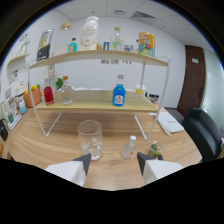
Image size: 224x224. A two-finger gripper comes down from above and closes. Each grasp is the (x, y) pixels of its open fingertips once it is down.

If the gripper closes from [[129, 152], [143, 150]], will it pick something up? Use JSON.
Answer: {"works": false, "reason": "misses"}

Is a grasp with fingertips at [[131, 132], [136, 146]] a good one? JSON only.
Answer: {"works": false, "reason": "blocked"}

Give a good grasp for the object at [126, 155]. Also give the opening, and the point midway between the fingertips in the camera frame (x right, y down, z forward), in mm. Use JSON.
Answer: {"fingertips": [[123, 145], [137, 144]], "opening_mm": 45, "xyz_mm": [59, 102, 257]}

